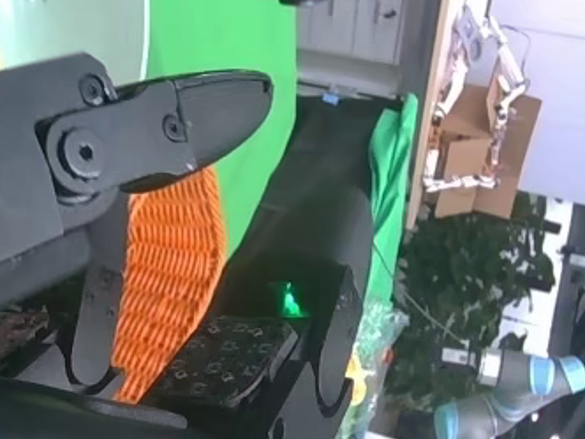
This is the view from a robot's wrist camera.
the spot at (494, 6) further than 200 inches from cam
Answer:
no
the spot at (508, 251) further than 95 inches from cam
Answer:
yes
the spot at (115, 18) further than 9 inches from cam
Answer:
yes
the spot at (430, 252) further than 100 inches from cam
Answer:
yes
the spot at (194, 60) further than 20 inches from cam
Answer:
yes
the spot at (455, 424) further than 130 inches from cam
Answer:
no
